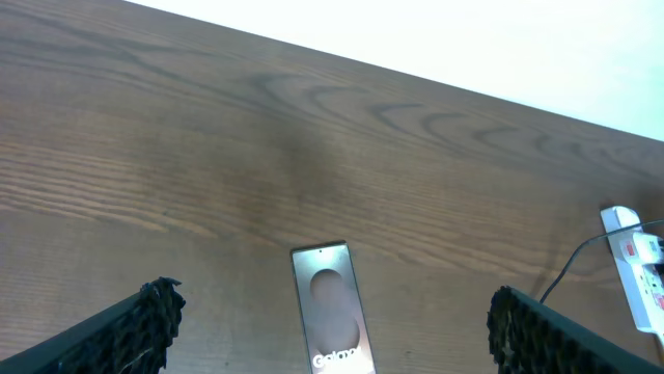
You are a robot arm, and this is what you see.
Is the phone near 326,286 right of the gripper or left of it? Left.
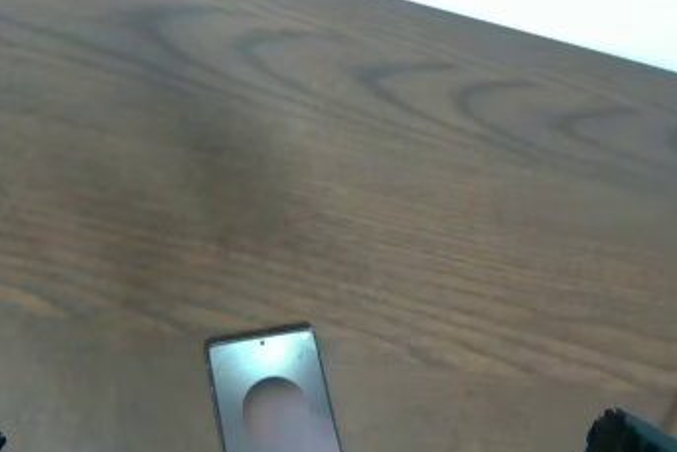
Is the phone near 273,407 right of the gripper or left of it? Left.
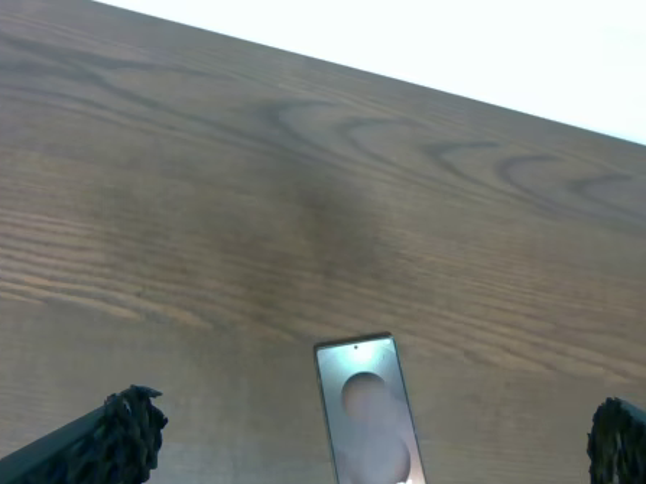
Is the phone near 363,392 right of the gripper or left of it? Left.
